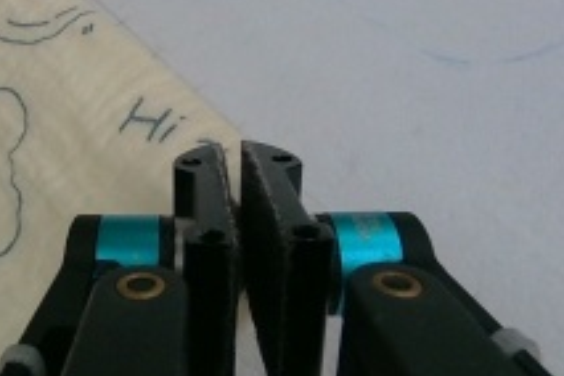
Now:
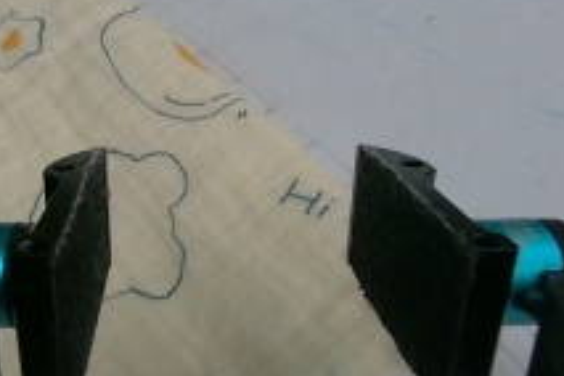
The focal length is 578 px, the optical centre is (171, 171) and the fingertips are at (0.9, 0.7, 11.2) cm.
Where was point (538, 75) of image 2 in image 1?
[430, 17]
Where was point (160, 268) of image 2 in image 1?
out of view
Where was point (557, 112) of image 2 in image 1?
[444, 57]
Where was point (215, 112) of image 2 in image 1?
[59, 30]
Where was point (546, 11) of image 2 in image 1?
out of view
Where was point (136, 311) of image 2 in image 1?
out of view
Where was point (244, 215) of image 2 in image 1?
[83, 151]
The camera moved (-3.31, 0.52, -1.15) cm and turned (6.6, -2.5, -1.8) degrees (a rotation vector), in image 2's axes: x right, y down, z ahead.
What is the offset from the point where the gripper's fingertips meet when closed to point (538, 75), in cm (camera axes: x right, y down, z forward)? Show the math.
Match in image 1: (430, 17)
Lens distortion: small
Without the rotation = (430, 17) rotated by (-6.6, 2.5, 1.8) degrees = (458, 93)
Shift in x = 458 - 538 = -80 px
Pixels from centre = 458 - 171 = 287 px
Depth = (focal length · move right - pixels from centre · move ahead) / shift = (578 · (-3.31) - 287 · (-1.15)) / (-80) = (-1913.18 - (-330.05)) / (-80) = -1583.13 / (-80) = 19.8 cm
Right of the camera = (x - centre x) · depth / focal length = (538 - 171) · 19.8 / 578 = 12.6 cm
Down from the camera = (y - centre y) · depth / focal length = (75 - 171) · 19.8 / 578 = -3.3 cm
From the fingertips = (right, down, depth) - fingertips = (12.6, -3.3, 19.8) - (0.9, 0.7, 11.2) = (11.7, -4.0, 8.6) cm
Would closing now pinch that exact spot? no
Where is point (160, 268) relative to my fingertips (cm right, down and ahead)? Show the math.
Match in image 1: out of view, so can't triangulate
Depth ≈ 16.6 cm
Right of the camera = (x - centre x) · depth / focal length = (160 - 171) · 16.6 / 578 = -0.3 cm
Down from the camera = (y - centre y) · depth / focal length = (268 - 171) · 16.6 / 578 = 2.8 cm
From the fingertips = (right, down, depth) - fingertips = (-0.3, 2.8, 16.6) - (0.9, 0.7, 11.2) = (-1.2, 2.1, 5.4) cm
Would closing now pinch that exact spot? no
